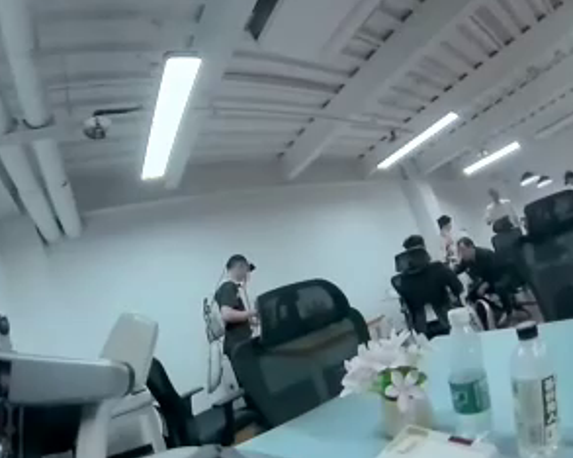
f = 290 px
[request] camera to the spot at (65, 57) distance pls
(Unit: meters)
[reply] 1.61 meters.
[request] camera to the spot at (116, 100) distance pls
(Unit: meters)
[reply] 2.18 meters.
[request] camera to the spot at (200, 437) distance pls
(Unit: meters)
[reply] 1.47 meters.
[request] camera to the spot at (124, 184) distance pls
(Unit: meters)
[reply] 2.96 meters.
